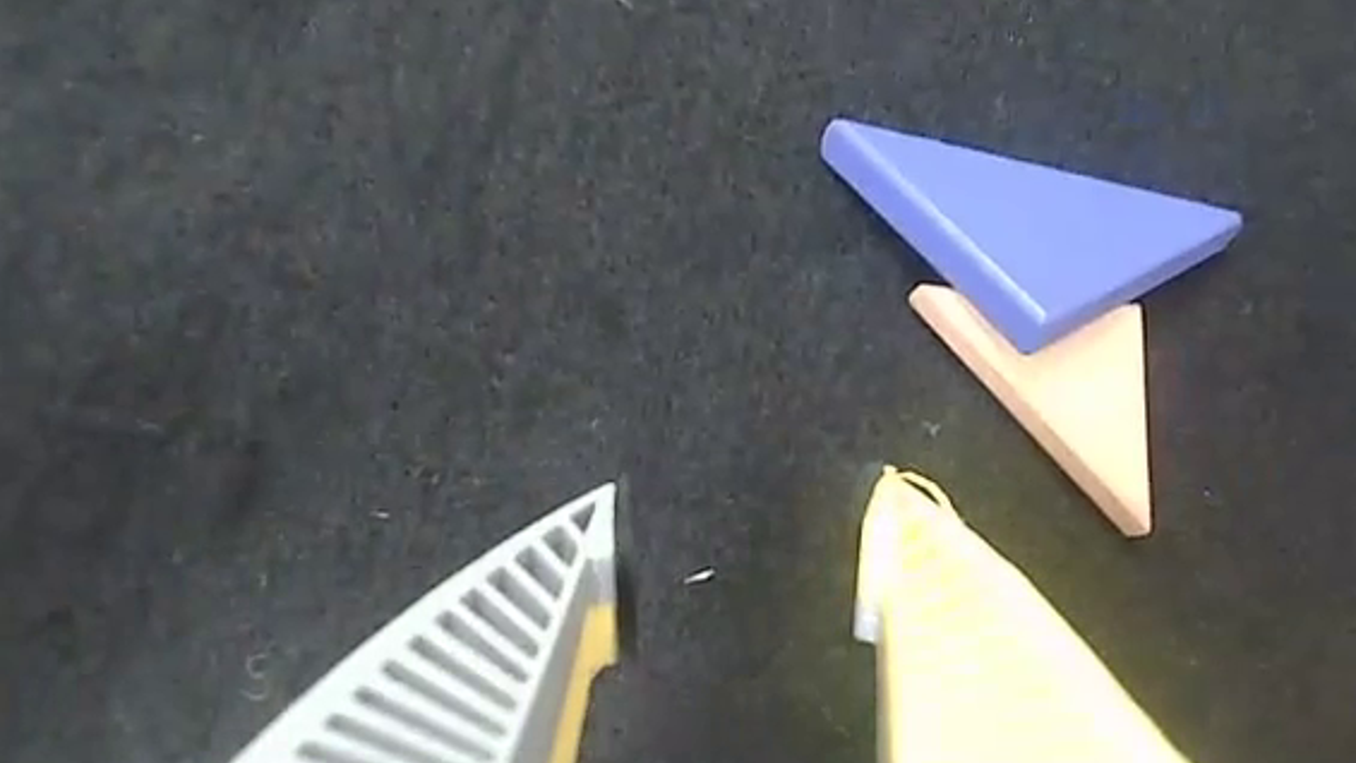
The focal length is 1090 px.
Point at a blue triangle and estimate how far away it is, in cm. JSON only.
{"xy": [1035, 224], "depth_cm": 16.8}
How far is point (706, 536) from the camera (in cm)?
16.3
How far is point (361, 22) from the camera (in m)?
0.178
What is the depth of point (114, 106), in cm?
17.3
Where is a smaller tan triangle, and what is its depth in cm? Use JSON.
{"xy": [1059, 404], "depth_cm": 16.5}
